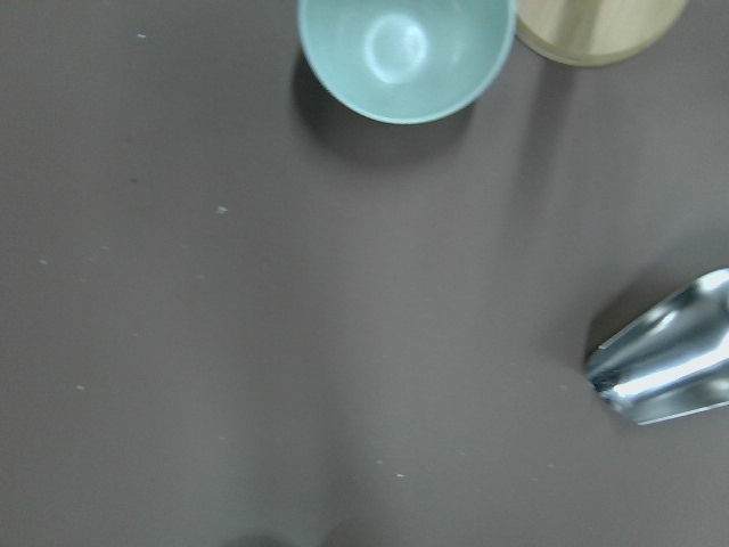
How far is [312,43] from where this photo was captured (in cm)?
33.7

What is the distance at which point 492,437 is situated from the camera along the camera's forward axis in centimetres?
40.9

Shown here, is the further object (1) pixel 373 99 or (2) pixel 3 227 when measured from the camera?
(2) pixel 3 227

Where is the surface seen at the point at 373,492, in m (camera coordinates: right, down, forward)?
(0.005, 0.173, 0.412)

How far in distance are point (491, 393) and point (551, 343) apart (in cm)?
6.0

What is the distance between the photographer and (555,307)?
401 mm

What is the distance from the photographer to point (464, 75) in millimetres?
362

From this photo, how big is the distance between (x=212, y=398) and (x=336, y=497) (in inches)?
4.88

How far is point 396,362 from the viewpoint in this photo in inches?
15.88

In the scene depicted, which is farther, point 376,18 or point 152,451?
point 152,451

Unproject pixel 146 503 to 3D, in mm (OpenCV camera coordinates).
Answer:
(-171, 181, 410)

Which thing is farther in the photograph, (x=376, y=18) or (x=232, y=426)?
(x=232, y=426)

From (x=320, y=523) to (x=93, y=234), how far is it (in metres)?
0.282

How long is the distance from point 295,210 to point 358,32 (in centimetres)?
13.4

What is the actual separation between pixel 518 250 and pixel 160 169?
0.274 meters

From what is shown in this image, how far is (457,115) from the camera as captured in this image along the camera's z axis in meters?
0.389

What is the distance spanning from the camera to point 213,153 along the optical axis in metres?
0.389

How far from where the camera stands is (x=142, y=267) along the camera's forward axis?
39.5 cm

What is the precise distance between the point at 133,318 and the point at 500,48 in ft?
1.062

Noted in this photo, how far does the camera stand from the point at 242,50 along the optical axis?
15.08 inches

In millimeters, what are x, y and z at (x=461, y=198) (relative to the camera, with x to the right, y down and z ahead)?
(72, -55, 394)
